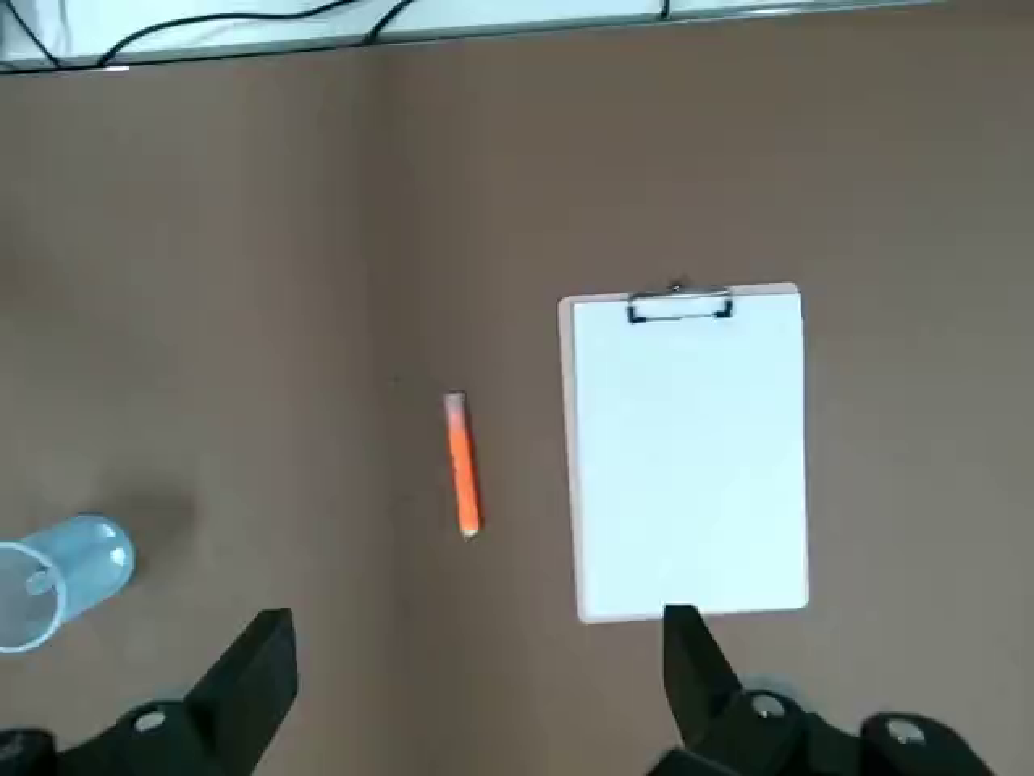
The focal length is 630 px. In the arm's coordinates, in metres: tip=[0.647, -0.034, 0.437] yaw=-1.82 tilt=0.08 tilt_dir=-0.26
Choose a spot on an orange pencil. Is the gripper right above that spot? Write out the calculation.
Orange pencil: pixel (464, 477)
Spot straight below the gripper: (511, 430)
Error right in the picture ≈ -0.045 m
Error up in the picture ≈ -0.043 m
Picture right, in the arm's axes = (cos(yaw), sin(yaw)) = (cos(-1.82), sin(-1.82)) = (-0.247, -0.969)
Picture up, in the arm's axes = (-sin(yaw), cos(yaw)) = (0.969, -0.247)
Move = error right · picture right + error up · picture up = -0.045 · (-0.247, -0.969) + (-0.043) · (0.969, -0.247) = (-0.031, 0.054) m
New position = tip + move = (0.647, -0.034) + (-0.031, 0.054) = (0.616, 0.020) m
Length of the move = √((-0.031)² + 0.054²) = 0.062 m
Lined up (within 0.02 m)? 0.062 ≥ 0.02, so no
